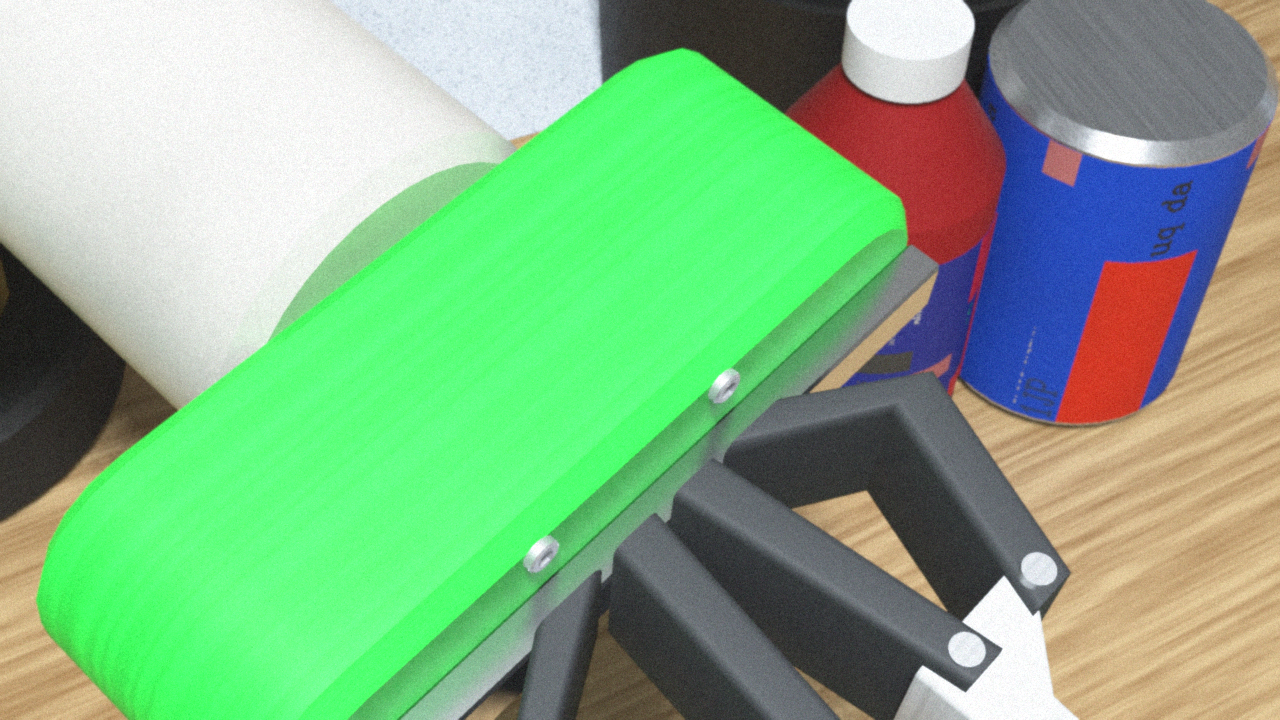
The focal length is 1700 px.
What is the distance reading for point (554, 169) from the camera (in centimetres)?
23.4

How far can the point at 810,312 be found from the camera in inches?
9.21

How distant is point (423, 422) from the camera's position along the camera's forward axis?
8.33 inches

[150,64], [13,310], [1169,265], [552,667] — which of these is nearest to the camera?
[552,667]

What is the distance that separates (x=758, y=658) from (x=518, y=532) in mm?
33

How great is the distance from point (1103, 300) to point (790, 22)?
116 mm

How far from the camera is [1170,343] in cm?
47.7

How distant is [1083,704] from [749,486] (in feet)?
0.831

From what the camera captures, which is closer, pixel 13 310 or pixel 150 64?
pixel 150 64

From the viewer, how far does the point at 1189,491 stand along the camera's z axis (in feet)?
1.586

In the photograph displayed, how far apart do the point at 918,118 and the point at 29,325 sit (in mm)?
250

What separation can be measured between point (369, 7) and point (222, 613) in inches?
18.02

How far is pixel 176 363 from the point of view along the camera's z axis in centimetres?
22.8

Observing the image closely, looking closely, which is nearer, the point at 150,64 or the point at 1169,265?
the point at 150,64

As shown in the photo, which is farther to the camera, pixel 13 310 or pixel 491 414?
pixel 13 310

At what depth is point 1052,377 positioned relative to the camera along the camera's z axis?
48.0cm

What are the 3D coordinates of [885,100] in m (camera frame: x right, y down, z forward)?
(0.059, -0.062, 0.407)

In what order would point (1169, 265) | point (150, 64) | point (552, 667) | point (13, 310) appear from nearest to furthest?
point (552, 667) → point (150, 64) → point (1169, 265) → point (13, 310)

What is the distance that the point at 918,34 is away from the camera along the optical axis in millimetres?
400

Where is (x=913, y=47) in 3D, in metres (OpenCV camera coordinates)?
(0.064, -0.073, 0.396)

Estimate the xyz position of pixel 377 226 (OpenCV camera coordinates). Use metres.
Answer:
(-0.035, -0.018, 0.224)

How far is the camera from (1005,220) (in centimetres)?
45.3

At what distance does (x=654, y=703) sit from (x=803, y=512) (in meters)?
0.074
